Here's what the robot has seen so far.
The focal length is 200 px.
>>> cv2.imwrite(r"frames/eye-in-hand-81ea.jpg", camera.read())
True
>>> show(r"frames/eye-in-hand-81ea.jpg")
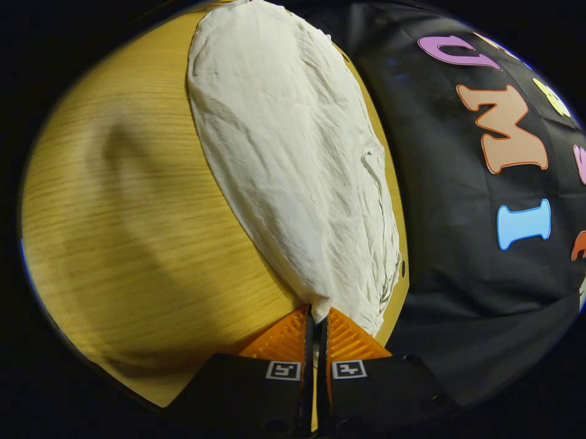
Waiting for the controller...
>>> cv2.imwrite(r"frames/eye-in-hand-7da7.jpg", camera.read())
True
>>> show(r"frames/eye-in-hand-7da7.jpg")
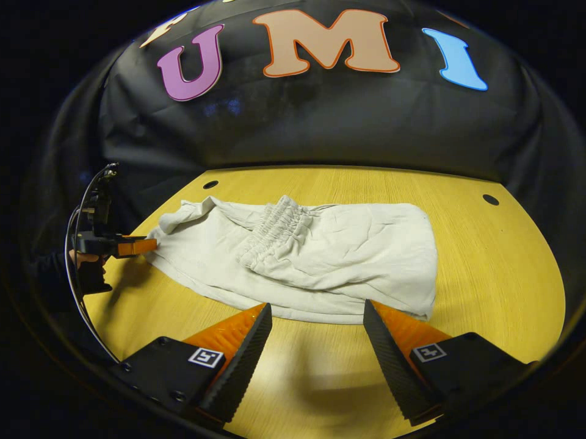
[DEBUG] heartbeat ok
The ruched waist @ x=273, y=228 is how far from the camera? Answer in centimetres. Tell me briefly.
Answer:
Roughly 28.5 cm.
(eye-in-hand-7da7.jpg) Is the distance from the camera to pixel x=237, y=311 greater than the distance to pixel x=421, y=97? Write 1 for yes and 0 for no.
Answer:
0
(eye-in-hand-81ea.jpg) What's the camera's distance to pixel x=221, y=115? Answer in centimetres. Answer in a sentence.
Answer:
I'd say 8.0 cm.
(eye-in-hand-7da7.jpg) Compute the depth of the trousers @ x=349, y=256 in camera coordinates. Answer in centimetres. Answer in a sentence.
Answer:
It's roughly 25.5 cm from the lens.
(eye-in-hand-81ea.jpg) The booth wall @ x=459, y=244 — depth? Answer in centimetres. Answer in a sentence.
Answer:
I'd say 48.0 cm.
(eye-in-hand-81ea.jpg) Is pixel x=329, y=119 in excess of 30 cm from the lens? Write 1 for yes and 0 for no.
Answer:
0
